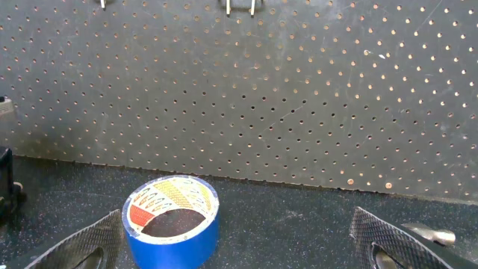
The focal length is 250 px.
**how far in front of the tool tip is the tape roll at (169,217), along the approach**
Roughly 0.133 m.

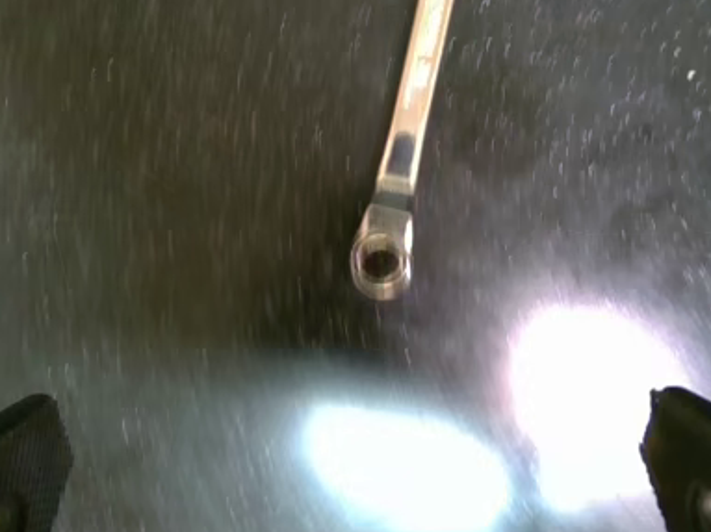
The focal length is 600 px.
**how far in front of the tool tip is the chrome wrench at (381,253), along the approach**
Roughly 0.099 m.

